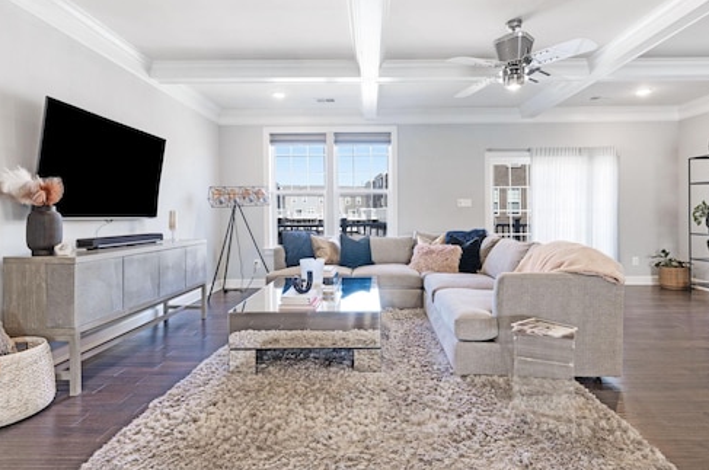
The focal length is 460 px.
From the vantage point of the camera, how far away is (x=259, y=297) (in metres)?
3.64

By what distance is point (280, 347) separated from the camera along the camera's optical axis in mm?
3025

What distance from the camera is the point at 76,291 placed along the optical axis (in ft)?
8.95

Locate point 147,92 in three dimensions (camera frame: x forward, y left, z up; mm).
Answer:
(4705, 2086, 1445)

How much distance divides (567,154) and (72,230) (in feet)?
20.3

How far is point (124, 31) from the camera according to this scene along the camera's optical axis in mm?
3907

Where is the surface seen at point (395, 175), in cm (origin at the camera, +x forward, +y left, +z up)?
(674, -61, 88)

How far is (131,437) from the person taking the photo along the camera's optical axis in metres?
2.16

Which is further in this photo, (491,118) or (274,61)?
(491,118)

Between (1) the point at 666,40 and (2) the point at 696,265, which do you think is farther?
(2) the point at 696,265

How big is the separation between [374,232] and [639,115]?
4.21 metres

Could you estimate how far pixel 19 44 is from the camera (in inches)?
120

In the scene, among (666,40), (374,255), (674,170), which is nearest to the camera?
(666,40)

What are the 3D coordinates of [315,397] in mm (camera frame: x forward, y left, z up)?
(2527, 213, -892)

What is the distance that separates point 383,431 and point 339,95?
4456 mm

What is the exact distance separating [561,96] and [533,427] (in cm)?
440

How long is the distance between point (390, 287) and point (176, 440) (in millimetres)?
2990

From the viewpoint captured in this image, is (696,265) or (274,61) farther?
(696,265)

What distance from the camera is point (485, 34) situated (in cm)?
387

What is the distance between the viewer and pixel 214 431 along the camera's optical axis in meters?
2.18

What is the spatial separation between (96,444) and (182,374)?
90 centimetres

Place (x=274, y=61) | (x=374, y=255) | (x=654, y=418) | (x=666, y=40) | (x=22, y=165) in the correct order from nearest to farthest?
(x=654, y=418) < (x=22, y=165) < (x=666, y=40) < (x=274, y=61) < (x=374, y=255)

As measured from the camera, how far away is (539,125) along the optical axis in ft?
21.8
